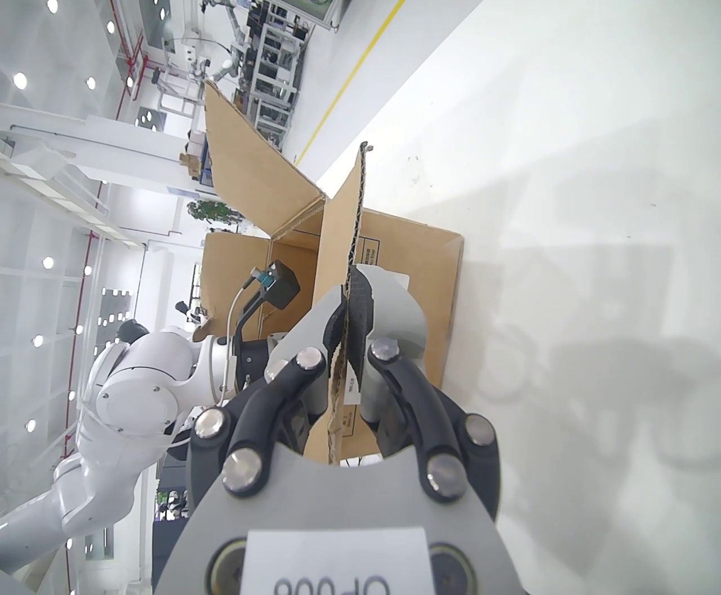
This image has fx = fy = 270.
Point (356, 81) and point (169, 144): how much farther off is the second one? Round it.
Roughly 348 cm
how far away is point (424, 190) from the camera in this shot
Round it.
Roughly 36 cm
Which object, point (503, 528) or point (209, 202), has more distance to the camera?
Point (209, 202)
